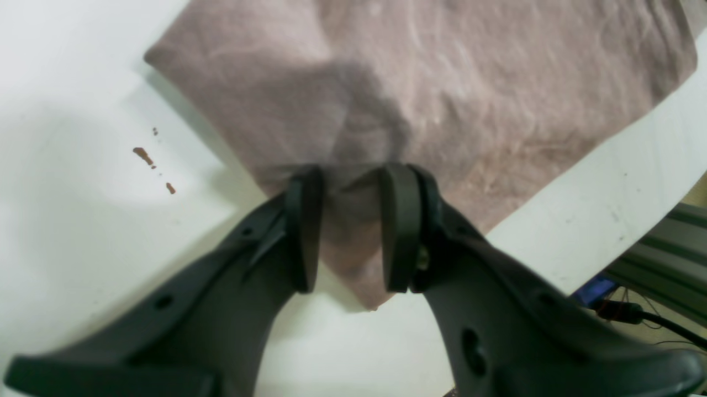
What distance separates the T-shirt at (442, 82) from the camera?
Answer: roughly 11.9 cm
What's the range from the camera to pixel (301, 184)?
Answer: roughly 8.8 cm
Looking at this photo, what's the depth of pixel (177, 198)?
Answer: roughly 12.9 cm
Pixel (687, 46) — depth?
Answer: roughly 14.3 cm
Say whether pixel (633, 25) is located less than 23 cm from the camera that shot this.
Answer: yes
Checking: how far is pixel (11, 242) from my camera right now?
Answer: roughly 12.3 cm
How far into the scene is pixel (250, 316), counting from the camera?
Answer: roughly 7.8 cm
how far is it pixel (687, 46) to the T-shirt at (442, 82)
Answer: roughly 13.4 cm
